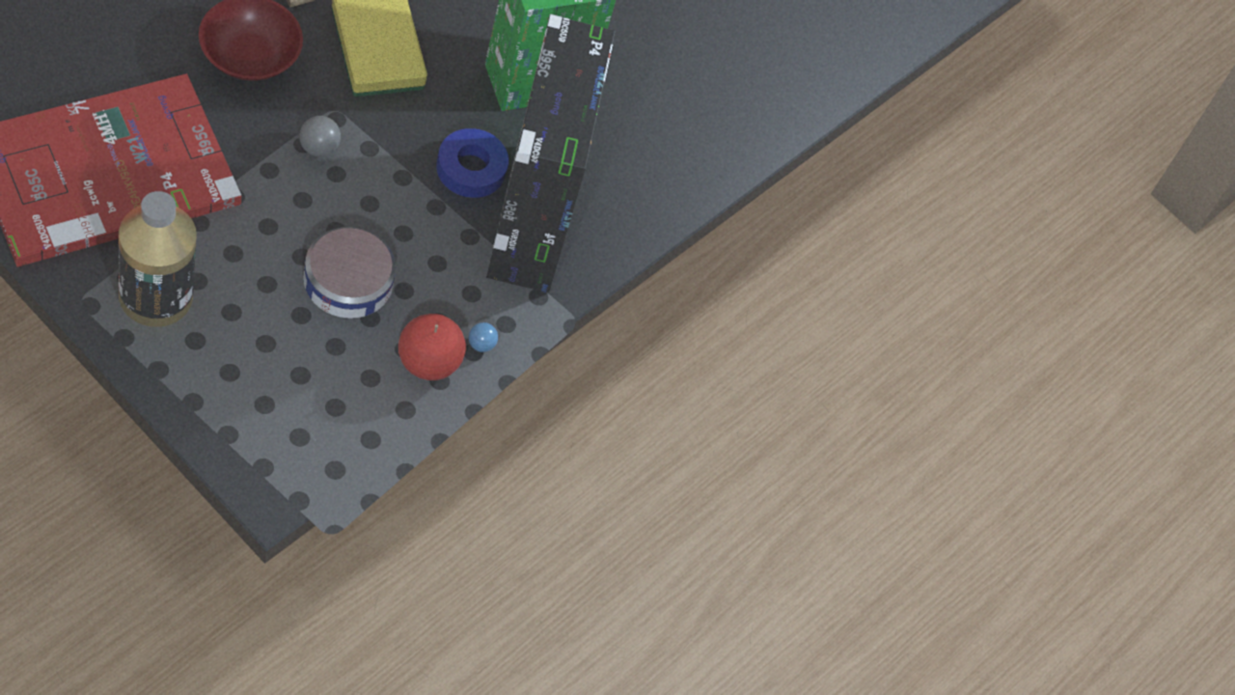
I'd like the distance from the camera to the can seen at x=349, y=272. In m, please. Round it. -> 2.3
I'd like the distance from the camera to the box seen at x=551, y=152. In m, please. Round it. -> 2.2
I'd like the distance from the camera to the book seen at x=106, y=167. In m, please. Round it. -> 2.3
